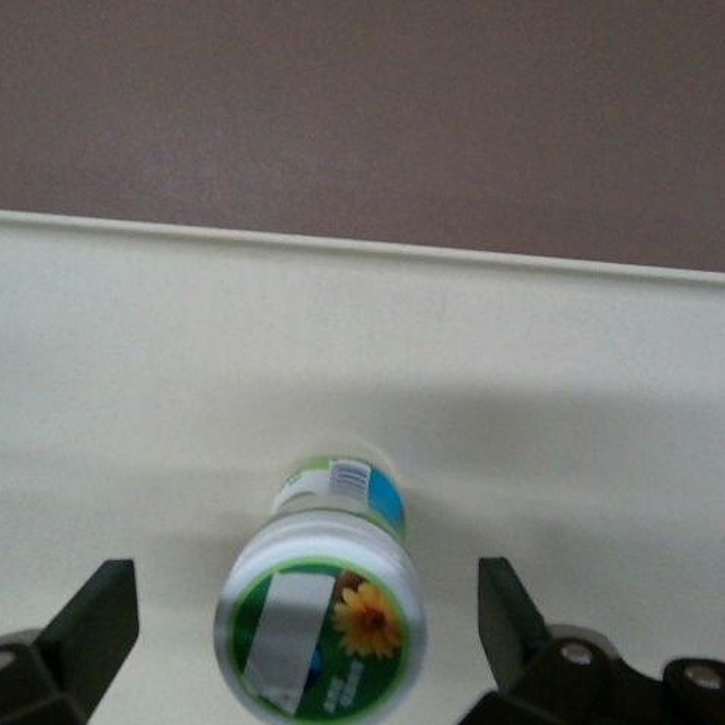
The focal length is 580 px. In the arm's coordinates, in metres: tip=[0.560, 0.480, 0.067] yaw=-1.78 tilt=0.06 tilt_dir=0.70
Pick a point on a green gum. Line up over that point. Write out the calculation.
Green gum: at (320, 613)
Spot straight below the gripper: (310, 563)
Error right in the picture ≈ 0.006 m
Error up in the picture ≈ -0.002 m
Picture right, in the arm's axes = (cos(yaw), sin(yaw)) = (cos(-1.78), sin(-1.78)) = (-0.208, -0.978)
Picture up, in the arm's axes = (-sin(yaw), cos(yaw)) = (0.978, -0.208)
Move = error right * picture right + error up * picture up = 0.006 * (-0.208, -0.978) + (-0.002) * (0.978, -0.208) = (-0.003, -0.005) m
New position = tip + move = (0.560, 0.480) + (-0.003, -0.005) = (0.557, 0.475) m
Distance to move = sqrt((-0.003)^2 + (-0.005)^2) = 0.006 m
Already lined up (within 0.02 m)? 0.006 < 0.02, so yes
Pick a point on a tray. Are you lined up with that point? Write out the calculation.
Tray: at (83, 394)
Spot straight below the gripper: (310, 563)
Error right in the picture ≈ -0.099 m
Error up in the picture ≈ 0.036 m
Picture right, in the arm's axes = (cos(yaw), sin(yaw)) = (cos(-1.78), sin(-1.78)) = (-0.208, -0.978)
Picture up, in the arm's axes = (-sin(yaw), cos(yaw)) = (0.978, -0.208)
Move = error right * picture right + error up * picture up = -0.099 * (-0.208, -0.978) + 0.036 * (0.978, -0.208) = (0.056, 0.089) m
New position = tip + move = (0.560, 0.480) + (0.056, 0.089) = (0.616, 0.569) m
Distance to move = sqrt(0.056^2 + 0.089^2) = 0.105 m
Lined up (within 0.02 m)? 0.105 >= 0.02, so no
